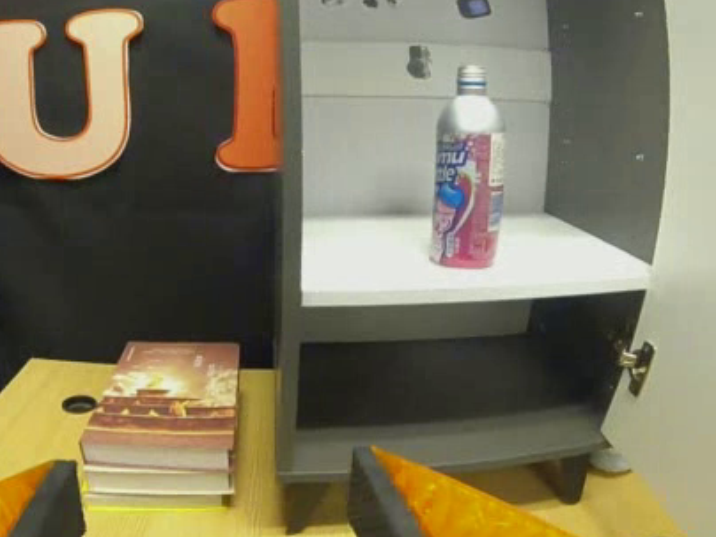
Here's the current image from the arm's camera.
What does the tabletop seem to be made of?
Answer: It seems to be made of light-coloured wood.
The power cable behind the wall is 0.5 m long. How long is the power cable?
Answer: 0.5 m
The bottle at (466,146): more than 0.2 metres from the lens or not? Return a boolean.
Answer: true
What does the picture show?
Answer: An open grey and white cabinet holding a pink and silver bottle stands on a wooden surface beside a stack of books, with orange-tipped gripper fingers in the foreground and large letters on a black backdrop.
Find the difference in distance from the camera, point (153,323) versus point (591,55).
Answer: around 0.331 metres
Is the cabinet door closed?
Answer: No, the cabinet door is open.
